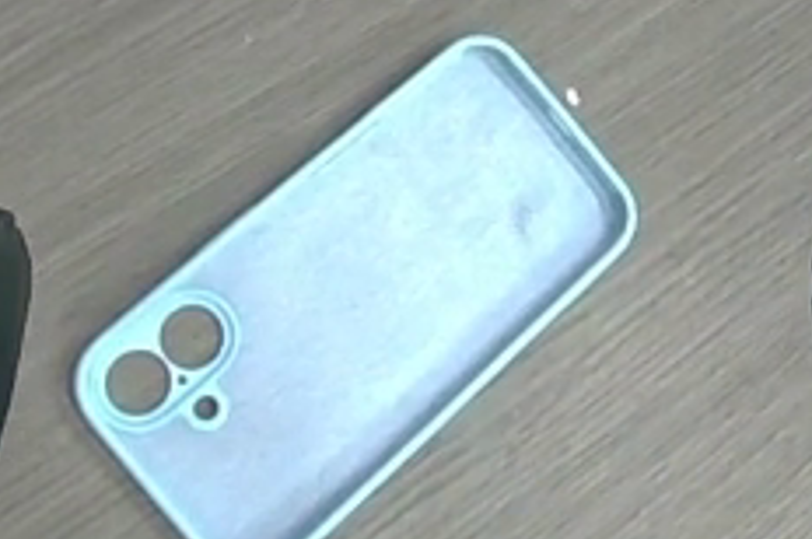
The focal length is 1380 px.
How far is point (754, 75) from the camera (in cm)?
42.1
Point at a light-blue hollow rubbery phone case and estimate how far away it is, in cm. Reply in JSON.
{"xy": [362, 302], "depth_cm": 36.9}
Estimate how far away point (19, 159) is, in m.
0.354
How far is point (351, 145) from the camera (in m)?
0.379
